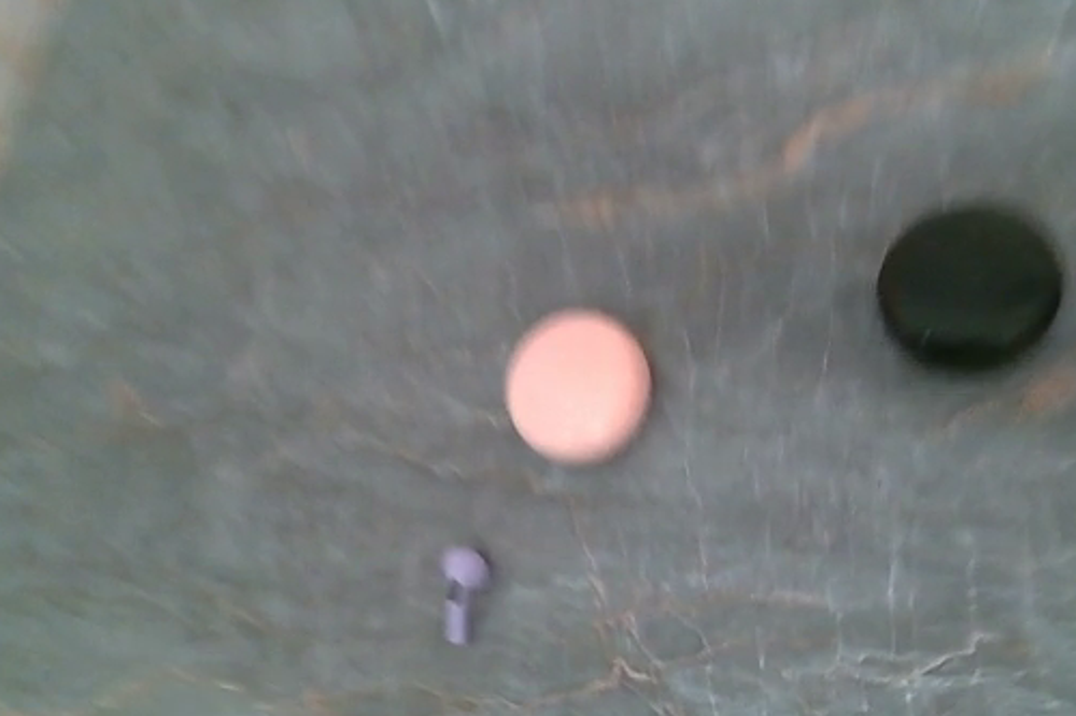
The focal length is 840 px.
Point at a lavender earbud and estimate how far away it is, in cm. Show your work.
Pixel: (463, 564)
Edge pixels: (465, 547), (465, 643)
Size in the image = 643 - 547 = 96 px
True size: about 3.3 cm
Depth = focal length * true size / size in the image = 840 * 3.3 / 96 = 28.9 cm
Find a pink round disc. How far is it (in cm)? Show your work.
Pixel: (577, 381)
Edge pixels: (578, 310), (578, 463)
Size in the image = 463 - 310 = 153 px
True size: about 5.0 cm
Depth = focal length * true size / size in the image = 840 * 5.0 / 153 = 27.5 cm
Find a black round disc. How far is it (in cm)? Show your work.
Pixel: (969, 280)
Edge pixels: (970, 207), (970, 368)
Size in the image = 368 - 207 = 161 px
True size: about 4.5 cm
Depth = focal length * true size / size in the image = 840 * 4.5 / 161 = 23.5 cm
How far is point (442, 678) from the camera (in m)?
0.292
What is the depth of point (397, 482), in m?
0.315
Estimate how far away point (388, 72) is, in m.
0.359
